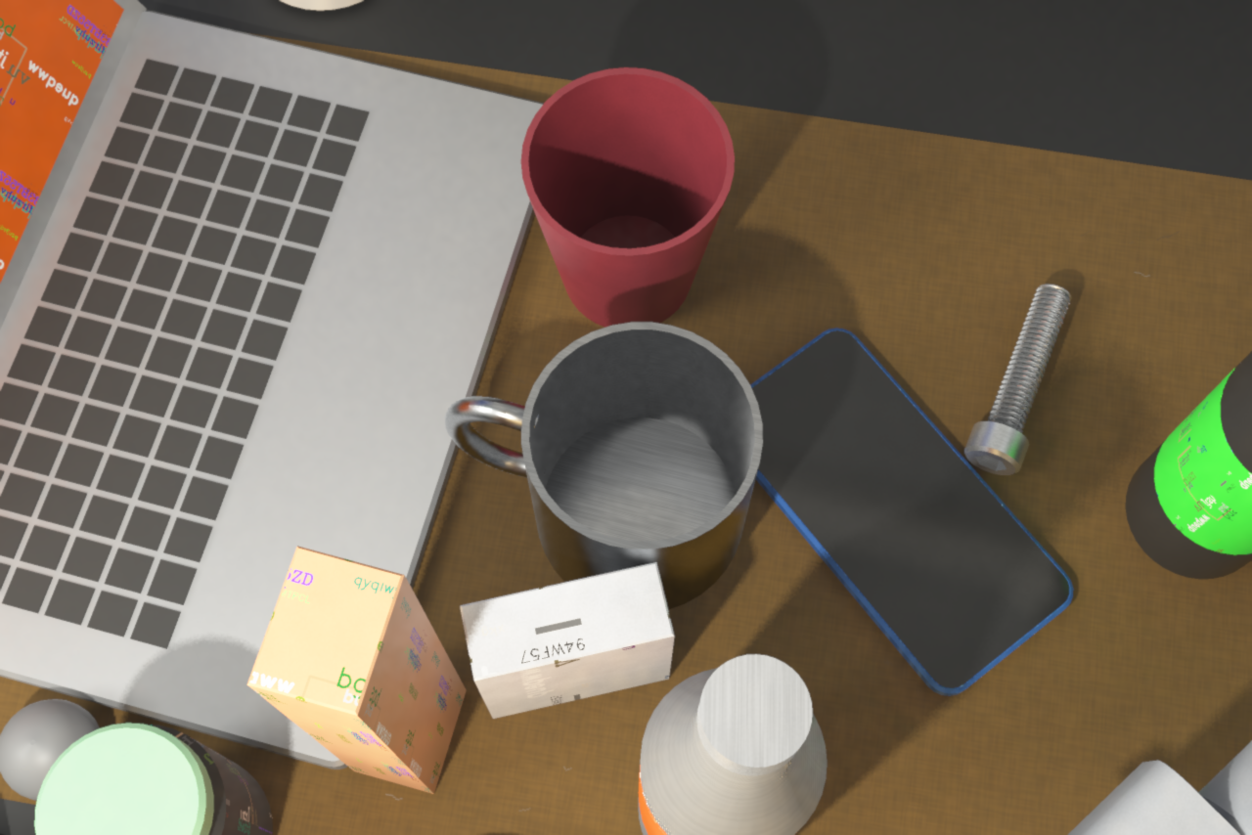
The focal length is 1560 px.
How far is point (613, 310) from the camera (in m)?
0.675
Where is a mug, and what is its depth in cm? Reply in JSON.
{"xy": [631, 455], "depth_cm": 67.8}
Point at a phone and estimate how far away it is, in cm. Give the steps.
Location: (901, 514)
Edge pixels: (776, 365), (1013, 650)
Size in pixels = sqrt((1013 - 776)^2 + (650 - 365)^2) = 371 px
True size ≈ 15.8 cm
Depth = focal length * true size / size in pixels = 1560 * 15.8 / 371 = 66.4 cm
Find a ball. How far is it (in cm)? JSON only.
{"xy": [40, 741], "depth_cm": 60.1}
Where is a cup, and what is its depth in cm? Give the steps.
Location: (627, 190)
Edge pixels: (592, 73), (683, 300)
Size in pixels = sqrt((683 - 592)^2 + (300 - 73)^2) = 245 px
True size ≈ 10.8 cm
Depth = focal length * true size / size in pixels = 1560 * 10.8 / 245 = 68.8 cm
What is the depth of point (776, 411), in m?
0.681
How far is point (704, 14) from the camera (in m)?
0.763
